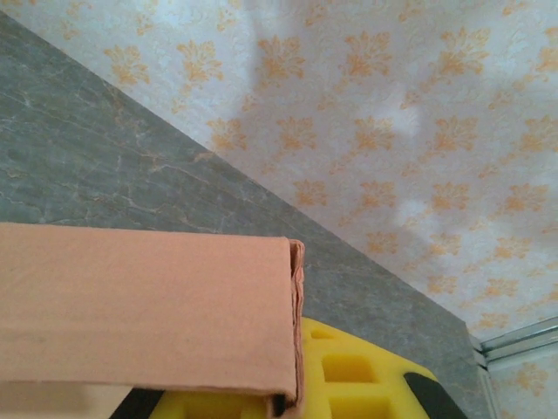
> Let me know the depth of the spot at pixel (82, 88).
Looking through the camera, the spot at pixel (82, 88) is about 0.396 m away.
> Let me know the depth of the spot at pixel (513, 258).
Looking through the camera, the spot at pixel (513, 258) is about 0.515 m away.
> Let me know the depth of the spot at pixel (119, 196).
Looking through the camera, the spot at pixel (119, 196) is about 0.345 m away.
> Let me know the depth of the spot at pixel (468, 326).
Looking through the camera, the spot at pixel (468, 326) is about 0.639 m away.
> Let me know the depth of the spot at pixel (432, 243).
Looking through the camera, the spot at pixel (432, 243) is about 0.520 m away.
